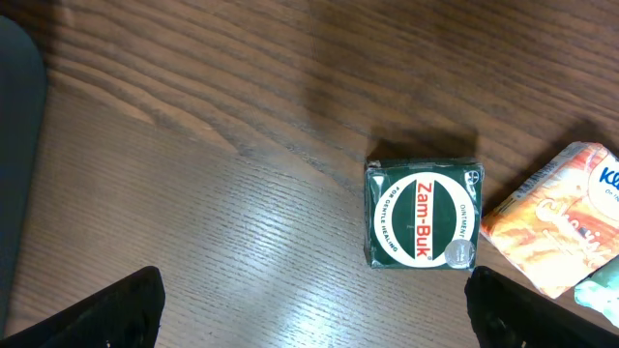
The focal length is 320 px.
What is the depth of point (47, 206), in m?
0.23
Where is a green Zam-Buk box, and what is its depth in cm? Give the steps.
Location: (422, 191)
Opposite edges: (366, 213), (480, 213)
Apparent size = 480 - 366 = 114 px
Actual size: about 6.2 cm
Depth = focal length * actual size / apparent size = 320 * 6.2 / 114 = 17.4 cm
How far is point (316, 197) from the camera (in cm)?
20.6
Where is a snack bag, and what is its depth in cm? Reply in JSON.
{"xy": [551, 227], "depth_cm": 16.6}
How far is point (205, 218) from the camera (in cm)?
21.8
